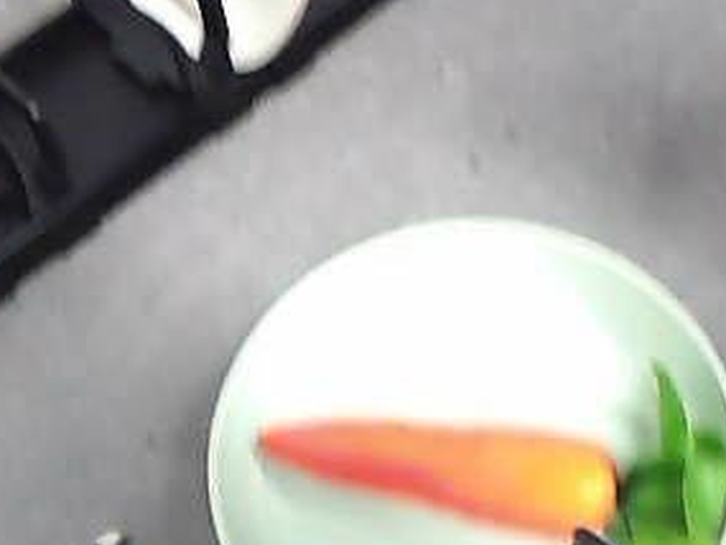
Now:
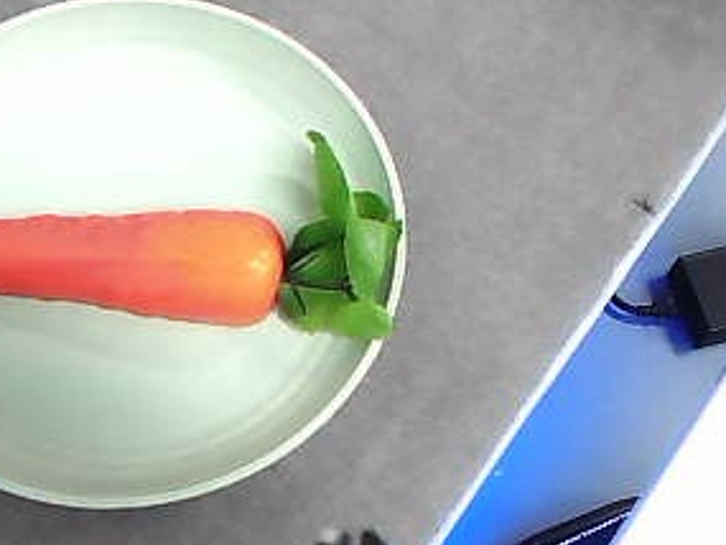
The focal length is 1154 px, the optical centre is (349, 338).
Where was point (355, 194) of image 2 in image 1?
[695, 434]
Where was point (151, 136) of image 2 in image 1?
[496, 353]
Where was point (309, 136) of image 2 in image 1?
[652, 370]
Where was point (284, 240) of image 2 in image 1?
[618, 470]
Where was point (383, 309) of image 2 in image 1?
out of view
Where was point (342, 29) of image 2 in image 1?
[691, 268]
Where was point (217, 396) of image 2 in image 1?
out of view
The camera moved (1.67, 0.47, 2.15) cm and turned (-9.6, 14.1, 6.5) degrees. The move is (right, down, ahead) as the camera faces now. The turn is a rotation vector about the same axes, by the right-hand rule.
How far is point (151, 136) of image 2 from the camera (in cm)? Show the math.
Match in image 1: (496, 353)
Lens distortion: small
Without the rotation = (496, 353) rotated by (9.6, -14.1, -6.5) degrees = (200, 157)
Disparity in x = 200 - 151 = 49 px
Pixels from centre = 200 - 349 = -149 px
Depth = (focal length * move right - pixels from centre * move ahead) / disparity = (1154 * 1.67 - (-149) * 2.15) / 49 = (1927.18 - (-320.35)) / 49 = 2247.53 / 49 = 45.9 cm
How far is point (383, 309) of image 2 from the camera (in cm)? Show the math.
Match in image 1: out of view, so can't triangulate
Depth: about 40.5 cm
